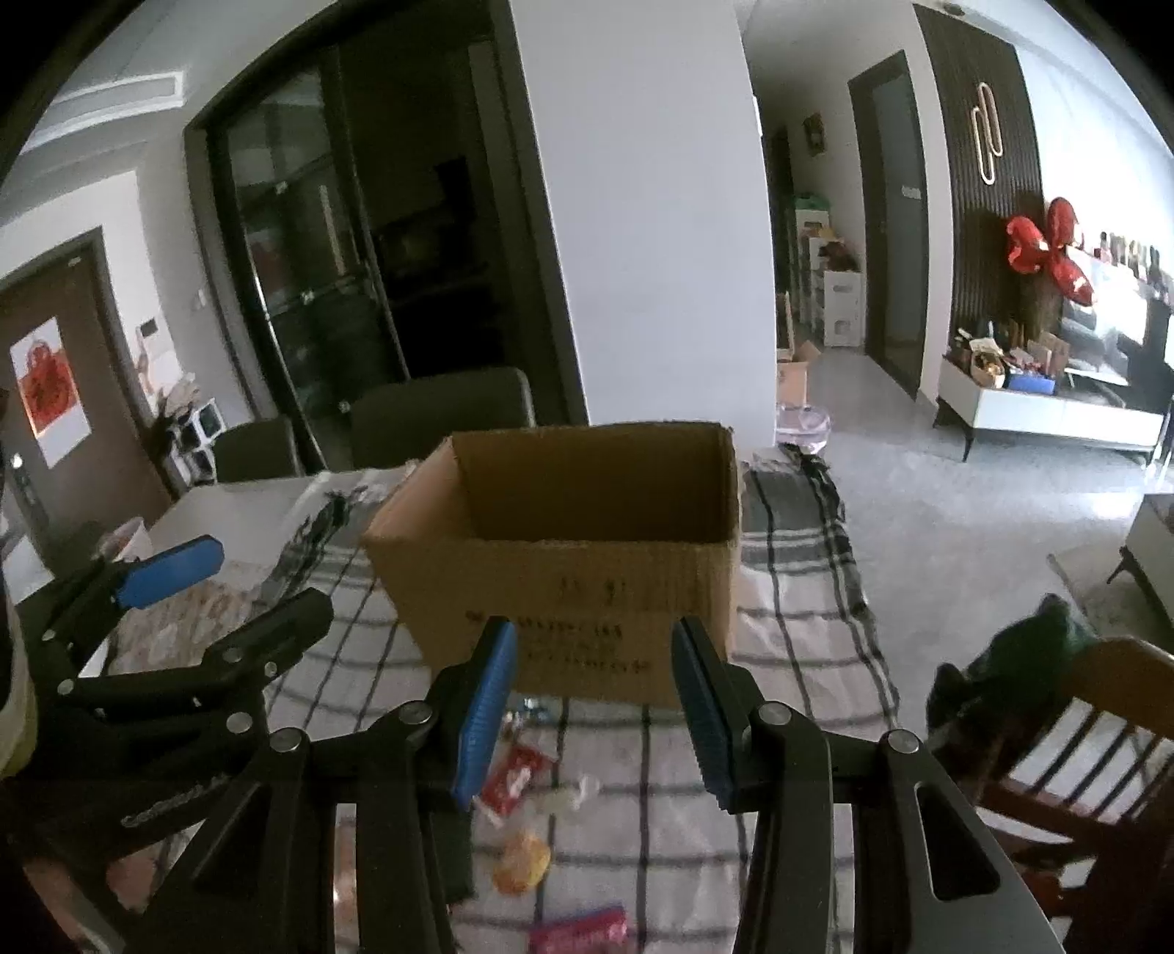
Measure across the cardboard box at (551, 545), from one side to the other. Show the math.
Physical span ≈ 20.0 cm
Edges: (551, 428), (551, 694)
Span in pixels = 694 - 428 = 266 px
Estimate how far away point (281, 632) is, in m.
0.097
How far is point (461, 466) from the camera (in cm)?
38.2
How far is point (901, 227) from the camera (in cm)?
192.3
